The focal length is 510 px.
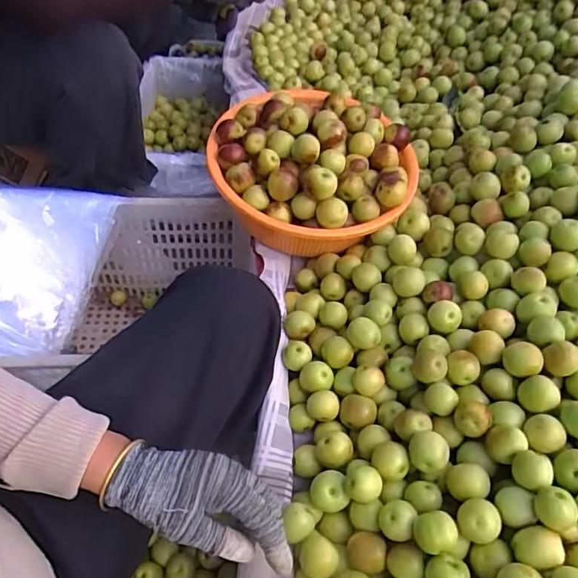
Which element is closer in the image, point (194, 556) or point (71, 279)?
point (194, 556)

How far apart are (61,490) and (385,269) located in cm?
41.4

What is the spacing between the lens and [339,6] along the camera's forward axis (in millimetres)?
1180

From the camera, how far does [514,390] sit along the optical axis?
0.472 meters

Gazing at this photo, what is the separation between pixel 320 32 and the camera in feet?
3.669

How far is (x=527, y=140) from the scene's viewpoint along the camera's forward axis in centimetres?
68.0

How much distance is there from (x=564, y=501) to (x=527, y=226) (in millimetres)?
323

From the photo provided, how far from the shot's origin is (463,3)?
42.59 inches

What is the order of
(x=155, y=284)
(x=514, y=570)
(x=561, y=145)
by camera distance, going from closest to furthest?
1. (x=514, y=570)
2. (x=561, y=145)
3. (x=155, y=284)

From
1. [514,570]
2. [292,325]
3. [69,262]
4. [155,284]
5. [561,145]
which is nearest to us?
[514,570]

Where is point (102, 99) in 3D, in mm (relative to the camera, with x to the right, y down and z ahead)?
(-301, -306, 828)

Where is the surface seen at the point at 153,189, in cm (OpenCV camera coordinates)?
(-28.2, -20.6, 106.1)

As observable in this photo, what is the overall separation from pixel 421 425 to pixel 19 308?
28.80 inches

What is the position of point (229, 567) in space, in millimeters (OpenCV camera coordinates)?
(-70, 327, 586)

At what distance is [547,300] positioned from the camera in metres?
0.519

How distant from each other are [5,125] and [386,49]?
2.465ft

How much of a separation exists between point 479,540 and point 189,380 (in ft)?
0.979

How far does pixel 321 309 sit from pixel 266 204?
0.143 meters

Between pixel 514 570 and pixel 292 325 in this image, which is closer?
pixel 514 570

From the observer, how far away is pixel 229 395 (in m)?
0.516

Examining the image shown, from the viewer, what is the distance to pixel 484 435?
45.9 cm

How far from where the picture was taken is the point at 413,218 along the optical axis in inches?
24.30

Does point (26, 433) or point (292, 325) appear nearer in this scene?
point (26, 433)
